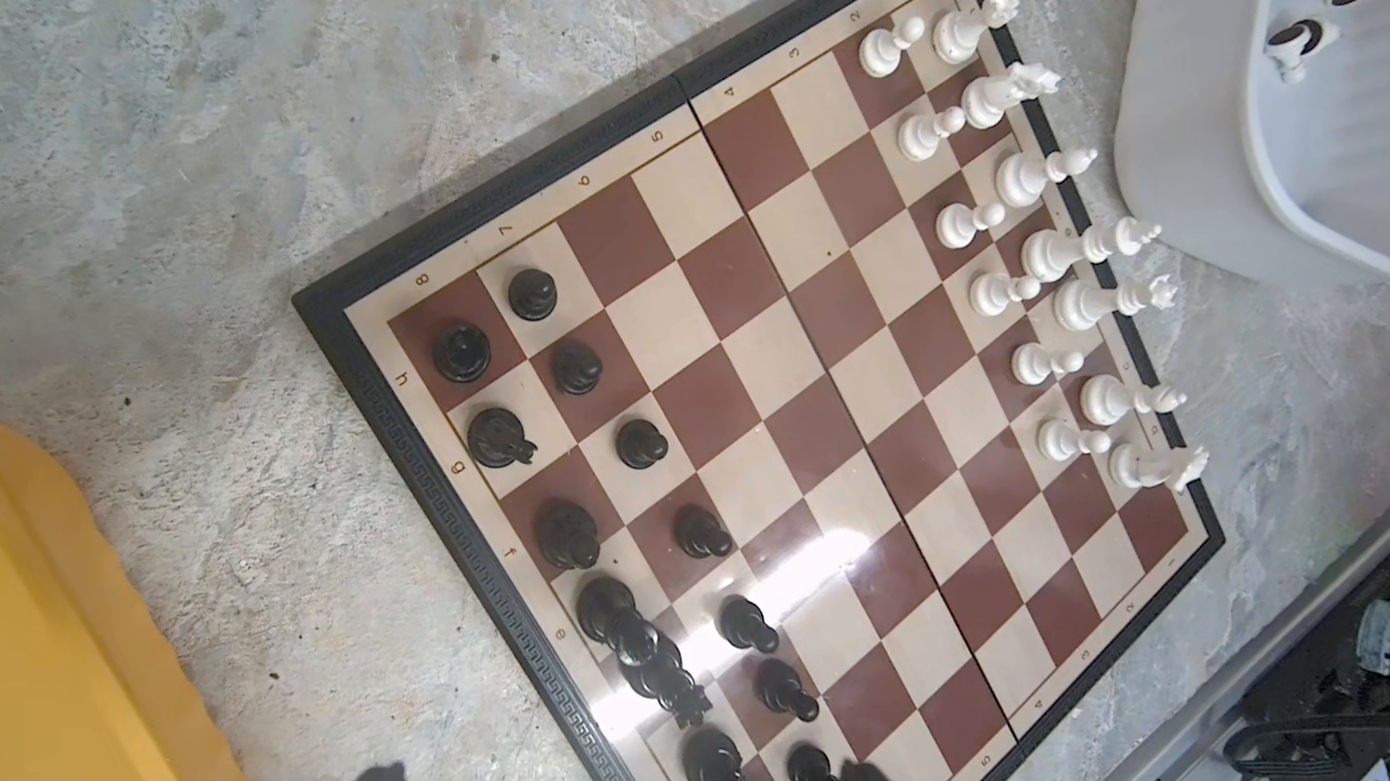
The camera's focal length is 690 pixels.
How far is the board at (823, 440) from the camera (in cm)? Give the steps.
Actual span ≈ 28.9 cm
Edges: (622, 104), (1017, 765)
Span in pixels = √((1017 - 622)² + (765 - 104)²) = 770 px
Depth = focal length × actual span / span in pixels = 690 × 28.9 / 770 = 25.9 cm
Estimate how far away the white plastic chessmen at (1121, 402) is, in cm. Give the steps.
Actual span ≈ 4.3 cm
Edges: (1079, 396), (1173, 411)
Span in pixels = √((1173 - 1079)² + (411 - 396)²) = 95 px
Depth = focal length × actual span / span in pixels = 690 × 4.3 / 95 = 31.2 cm
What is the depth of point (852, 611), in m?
0.26
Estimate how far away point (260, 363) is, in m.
0.22
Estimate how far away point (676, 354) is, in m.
0.24
